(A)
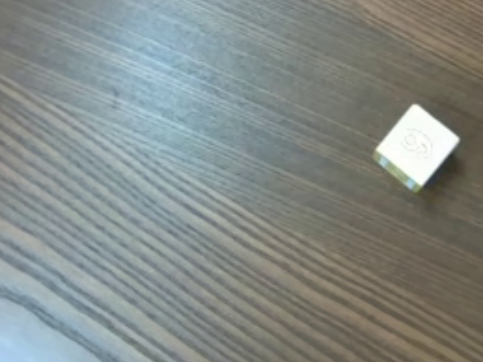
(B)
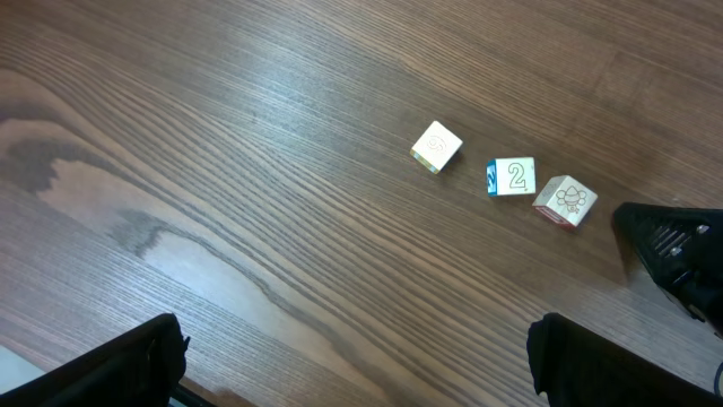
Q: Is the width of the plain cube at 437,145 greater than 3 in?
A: Nope.
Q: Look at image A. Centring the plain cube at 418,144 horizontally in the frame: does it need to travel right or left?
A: left
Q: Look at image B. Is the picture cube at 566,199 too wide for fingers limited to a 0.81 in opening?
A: Yep.
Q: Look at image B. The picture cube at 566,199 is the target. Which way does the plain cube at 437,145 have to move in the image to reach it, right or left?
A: right
